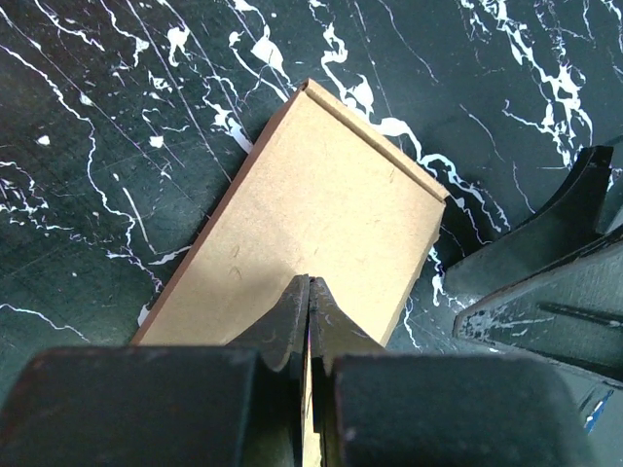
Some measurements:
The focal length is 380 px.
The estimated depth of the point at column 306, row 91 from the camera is 0.162 meters.
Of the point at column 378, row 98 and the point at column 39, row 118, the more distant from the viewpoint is the point at column 378, row 98.
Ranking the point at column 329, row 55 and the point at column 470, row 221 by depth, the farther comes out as the point at column 470, row 221.
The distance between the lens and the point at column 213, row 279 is 0.149 meters.
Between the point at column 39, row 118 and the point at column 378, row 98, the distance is 0.181 meters.
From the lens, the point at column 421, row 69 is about 0.249 meters away.
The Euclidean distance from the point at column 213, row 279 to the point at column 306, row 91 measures 0.088 meters.
